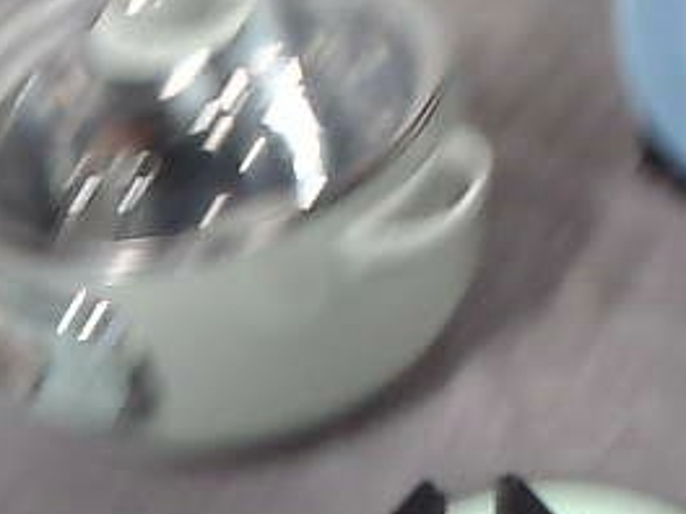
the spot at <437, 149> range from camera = 50 centimetres.
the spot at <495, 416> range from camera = 55 centimetres.
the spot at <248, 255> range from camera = 47 centimetres.
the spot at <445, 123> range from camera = 51 centimetres.
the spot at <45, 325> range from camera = 49 centimetres.
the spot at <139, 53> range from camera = 51 centimetres.
